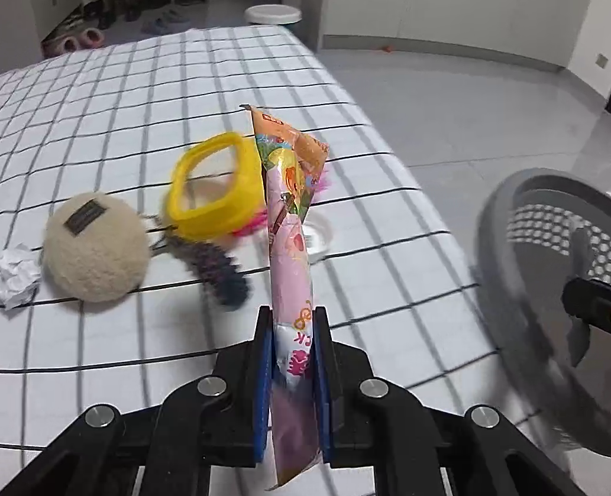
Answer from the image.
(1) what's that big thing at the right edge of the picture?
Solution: it's a round grey basket or bin with holes in its side.
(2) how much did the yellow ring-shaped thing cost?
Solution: can't tell its price from a photo.
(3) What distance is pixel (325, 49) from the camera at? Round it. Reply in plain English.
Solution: 158 cm or so.
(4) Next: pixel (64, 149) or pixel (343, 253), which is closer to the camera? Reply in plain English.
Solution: Pixel (343, 253) is nearer.
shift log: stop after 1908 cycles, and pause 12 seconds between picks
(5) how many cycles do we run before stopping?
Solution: 1908 cycles
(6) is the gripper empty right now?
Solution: no, it's holding something
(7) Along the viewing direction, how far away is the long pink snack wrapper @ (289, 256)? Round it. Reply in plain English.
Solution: 11 cm from the camera.
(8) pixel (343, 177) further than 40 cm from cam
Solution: no
